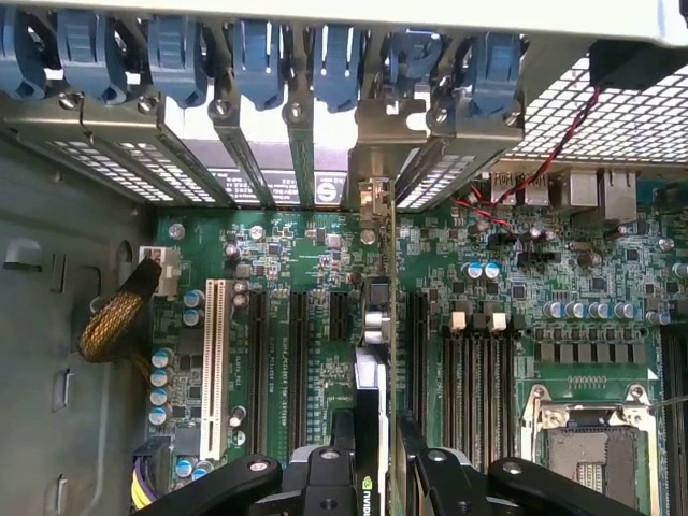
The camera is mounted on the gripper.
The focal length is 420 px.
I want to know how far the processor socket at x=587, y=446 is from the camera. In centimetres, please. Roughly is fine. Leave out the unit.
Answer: 22
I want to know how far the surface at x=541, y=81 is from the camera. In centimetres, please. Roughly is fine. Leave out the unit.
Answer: 12
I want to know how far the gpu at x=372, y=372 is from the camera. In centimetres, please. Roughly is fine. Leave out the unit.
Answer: 13
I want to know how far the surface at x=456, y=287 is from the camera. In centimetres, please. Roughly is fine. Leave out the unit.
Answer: 23
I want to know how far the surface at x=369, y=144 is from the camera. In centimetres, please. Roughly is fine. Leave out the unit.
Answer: 13
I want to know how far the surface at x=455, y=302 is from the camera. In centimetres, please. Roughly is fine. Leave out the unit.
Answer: 22
